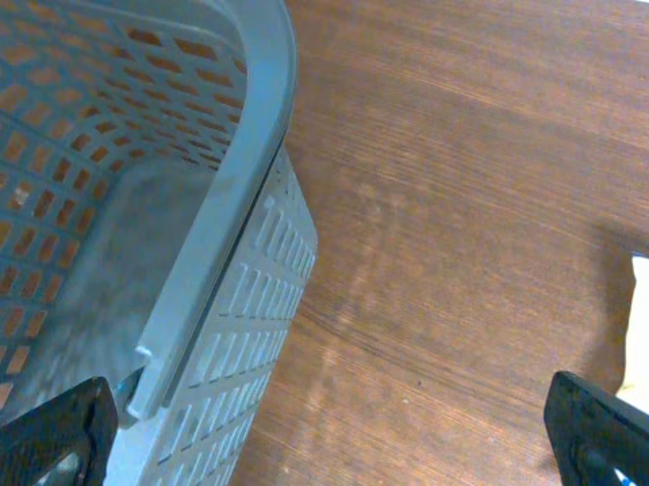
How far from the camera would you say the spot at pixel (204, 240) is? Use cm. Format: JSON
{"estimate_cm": 14.5}
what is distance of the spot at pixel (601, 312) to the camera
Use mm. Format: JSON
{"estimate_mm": 370}
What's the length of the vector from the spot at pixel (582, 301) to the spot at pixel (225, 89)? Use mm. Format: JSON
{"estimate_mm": 337}
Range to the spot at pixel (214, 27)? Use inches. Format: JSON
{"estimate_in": 7.6}
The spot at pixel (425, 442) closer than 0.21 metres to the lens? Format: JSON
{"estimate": false}
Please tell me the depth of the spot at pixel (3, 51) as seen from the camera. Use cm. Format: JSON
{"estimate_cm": 30.2}
